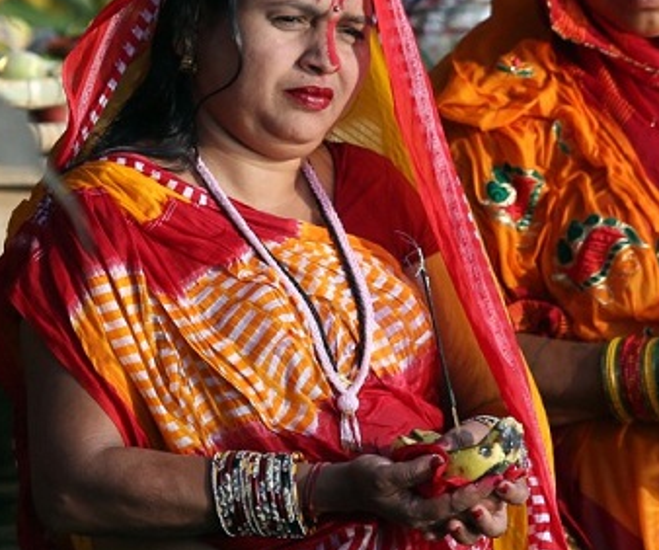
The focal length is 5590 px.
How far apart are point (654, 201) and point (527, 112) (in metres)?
0.28

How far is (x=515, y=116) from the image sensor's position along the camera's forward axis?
974cm

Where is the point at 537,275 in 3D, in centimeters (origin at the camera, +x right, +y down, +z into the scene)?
(36, 0, 972)

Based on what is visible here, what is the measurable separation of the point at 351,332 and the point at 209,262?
286 mm

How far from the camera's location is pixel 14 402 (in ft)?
28.1

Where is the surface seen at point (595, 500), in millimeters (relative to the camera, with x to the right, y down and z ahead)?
(460, 390, 9665)

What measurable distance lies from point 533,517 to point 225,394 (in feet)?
2.46

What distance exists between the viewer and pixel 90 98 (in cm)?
838

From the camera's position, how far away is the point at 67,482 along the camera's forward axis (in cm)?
784

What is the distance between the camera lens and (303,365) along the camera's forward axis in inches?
318

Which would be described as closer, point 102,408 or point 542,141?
point 102,408

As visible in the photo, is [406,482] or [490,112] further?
[490,112]

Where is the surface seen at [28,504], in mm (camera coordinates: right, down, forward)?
(-459, 349, 8531)

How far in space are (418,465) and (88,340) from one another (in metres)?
0.53

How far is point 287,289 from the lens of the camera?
26.8 ft

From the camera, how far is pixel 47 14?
14.6 meters

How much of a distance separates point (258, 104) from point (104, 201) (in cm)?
34

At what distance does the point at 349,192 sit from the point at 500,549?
2.01 ft

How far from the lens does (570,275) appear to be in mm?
9643

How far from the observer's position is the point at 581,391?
373 inches

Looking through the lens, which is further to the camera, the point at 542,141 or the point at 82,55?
the point at 542,141
